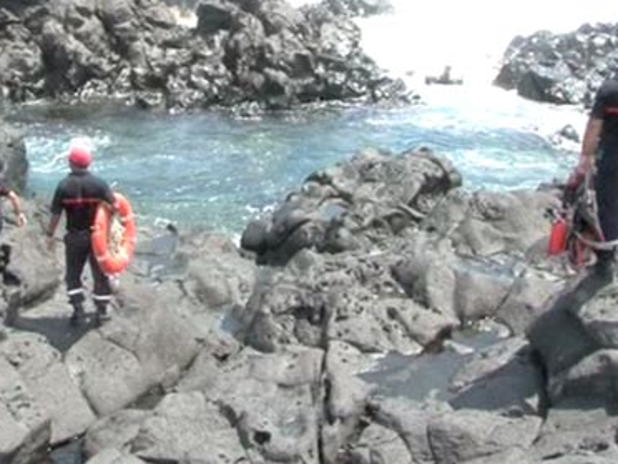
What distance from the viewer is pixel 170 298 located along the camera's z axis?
14.6 m

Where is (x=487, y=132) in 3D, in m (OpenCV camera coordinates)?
(4.99, -2.79, 32.28)

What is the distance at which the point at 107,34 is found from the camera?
38450mm

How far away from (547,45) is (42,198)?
23.5 metres

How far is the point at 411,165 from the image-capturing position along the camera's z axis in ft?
72.0

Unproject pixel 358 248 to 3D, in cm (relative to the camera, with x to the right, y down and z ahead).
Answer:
(80, 27, 1881)

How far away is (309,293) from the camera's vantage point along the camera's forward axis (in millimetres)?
15100

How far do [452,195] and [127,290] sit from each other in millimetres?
7322

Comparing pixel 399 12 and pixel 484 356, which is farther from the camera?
pixel 399 12

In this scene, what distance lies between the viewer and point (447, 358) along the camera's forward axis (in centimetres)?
1378

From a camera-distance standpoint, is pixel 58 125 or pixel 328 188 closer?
pixel 328 188

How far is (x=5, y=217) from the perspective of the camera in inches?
758

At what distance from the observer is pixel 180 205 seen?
81.7 ft

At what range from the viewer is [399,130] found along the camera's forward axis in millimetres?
32752

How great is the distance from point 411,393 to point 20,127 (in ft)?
74.4

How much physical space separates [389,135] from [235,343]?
1857 centimetres

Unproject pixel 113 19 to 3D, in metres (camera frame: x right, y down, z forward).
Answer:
(-6.68, -7.28, 38.75)

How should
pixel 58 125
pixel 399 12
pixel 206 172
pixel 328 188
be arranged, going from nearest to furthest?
pixel 328 188 → pixel 206 172 → pixel 58 125 → pixel 399 12

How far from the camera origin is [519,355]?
40.8ft

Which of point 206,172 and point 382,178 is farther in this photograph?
point 206,172

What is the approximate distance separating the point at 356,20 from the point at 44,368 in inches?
1479

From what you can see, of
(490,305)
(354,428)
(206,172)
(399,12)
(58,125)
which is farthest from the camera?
(399,12)

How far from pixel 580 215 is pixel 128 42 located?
2837 centimetres
